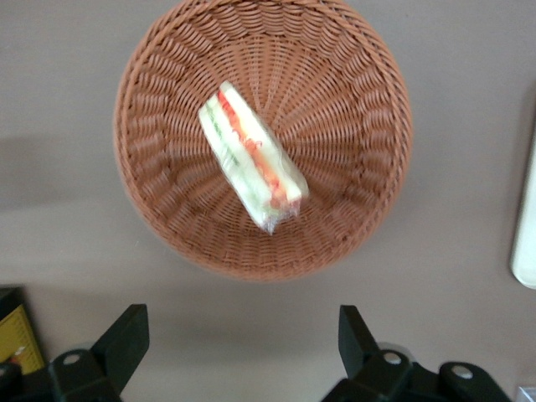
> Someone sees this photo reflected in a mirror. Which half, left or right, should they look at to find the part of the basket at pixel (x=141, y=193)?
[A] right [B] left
[A] right
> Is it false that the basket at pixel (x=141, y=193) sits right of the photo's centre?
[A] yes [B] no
[A] yes
